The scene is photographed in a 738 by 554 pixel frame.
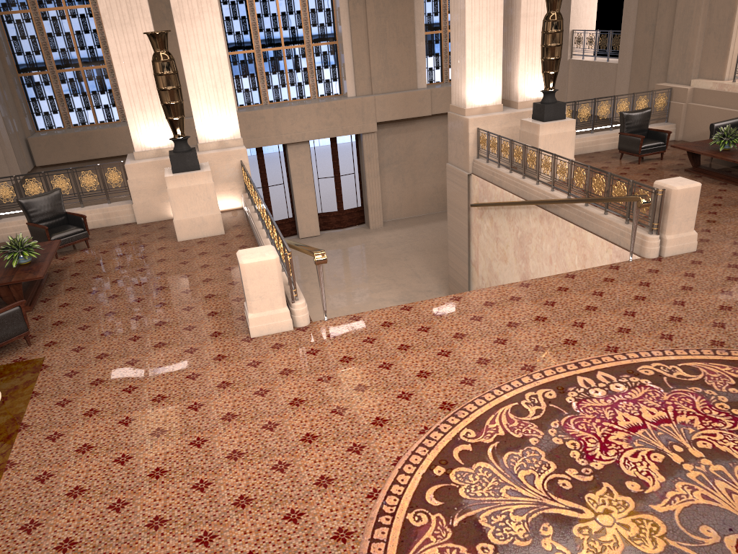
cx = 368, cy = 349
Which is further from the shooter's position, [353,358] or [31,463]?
[353,358]

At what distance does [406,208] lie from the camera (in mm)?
19476

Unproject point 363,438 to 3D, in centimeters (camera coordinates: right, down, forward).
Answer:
(-4, 67, 483)

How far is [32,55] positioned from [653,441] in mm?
16864

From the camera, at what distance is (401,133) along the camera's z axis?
18.4m

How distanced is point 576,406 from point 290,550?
2506 mm

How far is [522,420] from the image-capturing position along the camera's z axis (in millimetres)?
4873

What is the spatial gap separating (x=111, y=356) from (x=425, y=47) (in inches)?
589

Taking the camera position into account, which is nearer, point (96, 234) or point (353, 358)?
point (353, 358)

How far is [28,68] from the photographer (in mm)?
15532

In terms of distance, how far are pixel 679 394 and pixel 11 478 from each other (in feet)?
16.9

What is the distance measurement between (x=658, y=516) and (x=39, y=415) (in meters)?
4.90

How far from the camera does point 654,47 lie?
1336 cm

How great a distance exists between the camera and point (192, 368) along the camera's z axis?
6001mm

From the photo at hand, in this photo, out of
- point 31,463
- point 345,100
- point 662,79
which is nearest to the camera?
point 31,463

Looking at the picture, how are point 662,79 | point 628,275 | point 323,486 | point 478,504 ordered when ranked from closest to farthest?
point 478,504 → point 323,486 → point 628,275 → point 662,79

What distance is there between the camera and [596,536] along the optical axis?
3797mm

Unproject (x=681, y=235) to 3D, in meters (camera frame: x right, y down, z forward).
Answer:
(3.65, -1.33, 7.41)

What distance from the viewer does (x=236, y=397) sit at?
5.48 meters

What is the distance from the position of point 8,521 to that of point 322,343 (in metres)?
3.04

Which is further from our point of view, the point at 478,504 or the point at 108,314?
the point at 108,314

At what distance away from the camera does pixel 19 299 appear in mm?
7474

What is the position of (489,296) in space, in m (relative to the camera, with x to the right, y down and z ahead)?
(1.31, -0.59, 6.91)
